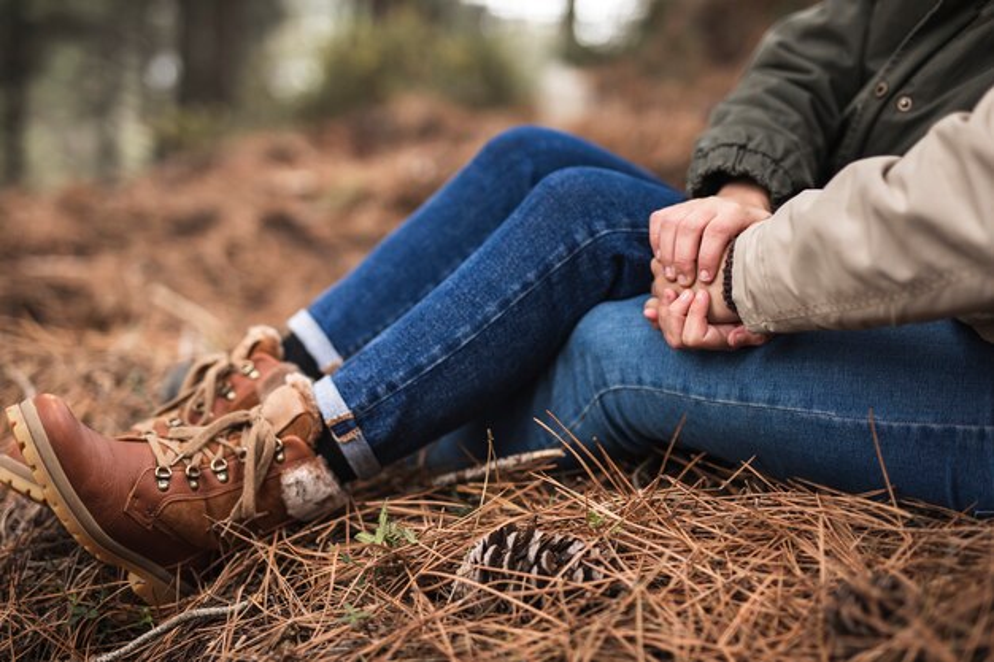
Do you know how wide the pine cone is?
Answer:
5.4cm
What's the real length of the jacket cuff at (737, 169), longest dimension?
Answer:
10.1cm
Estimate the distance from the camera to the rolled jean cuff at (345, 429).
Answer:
83.2cm
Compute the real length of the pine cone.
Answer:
11.1cm
